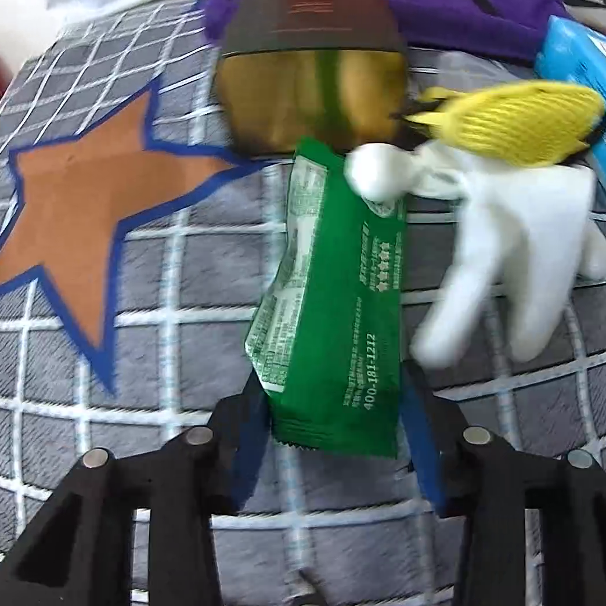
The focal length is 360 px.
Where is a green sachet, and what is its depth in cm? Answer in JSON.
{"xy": [324, 334], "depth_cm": 10.8}
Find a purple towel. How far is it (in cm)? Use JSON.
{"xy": [469, 20], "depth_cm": 19.1}
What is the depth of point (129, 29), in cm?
22.8
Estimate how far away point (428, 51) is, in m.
0.214
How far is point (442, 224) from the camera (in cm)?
15.2
